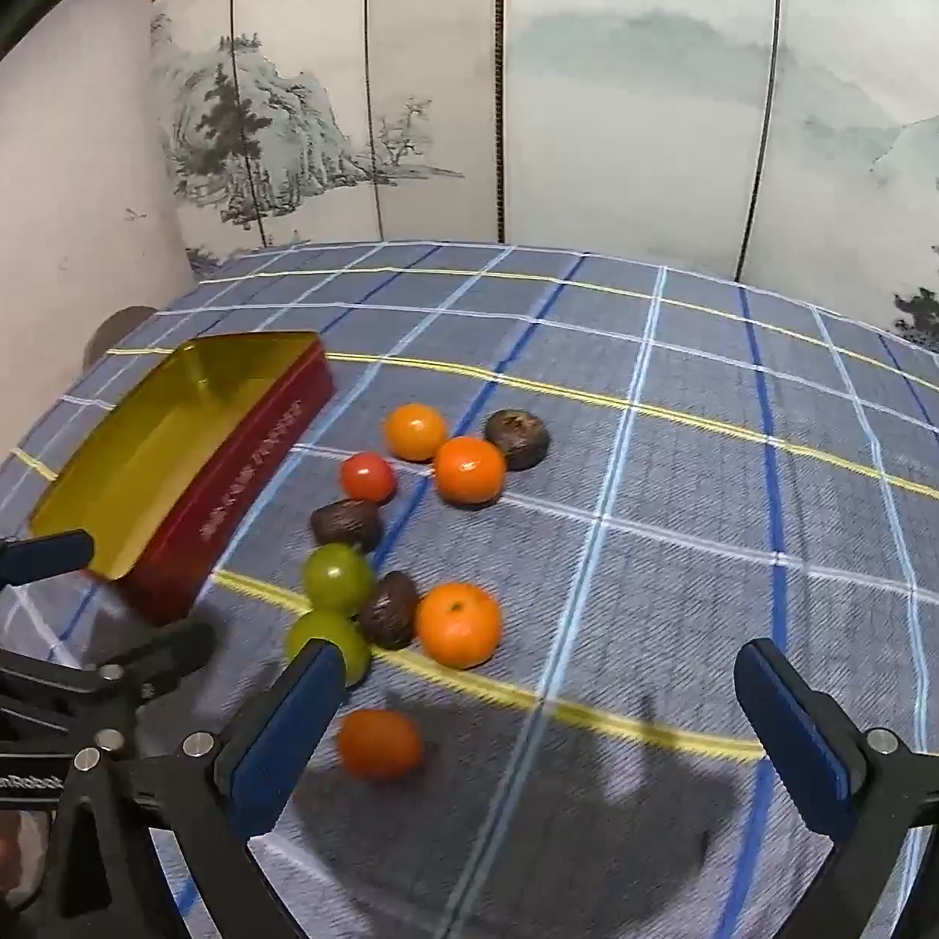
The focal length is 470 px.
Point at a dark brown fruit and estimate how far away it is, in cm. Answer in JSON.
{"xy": [519, 435], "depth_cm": 27.3}
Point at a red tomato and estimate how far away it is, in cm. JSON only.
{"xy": [368, 476], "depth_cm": 25.1}
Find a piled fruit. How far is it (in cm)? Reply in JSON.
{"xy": [363, 613], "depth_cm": 19.7}
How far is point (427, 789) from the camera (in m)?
0.159
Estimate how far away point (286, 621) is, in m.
0.204
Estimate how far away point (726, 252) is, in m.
0.732
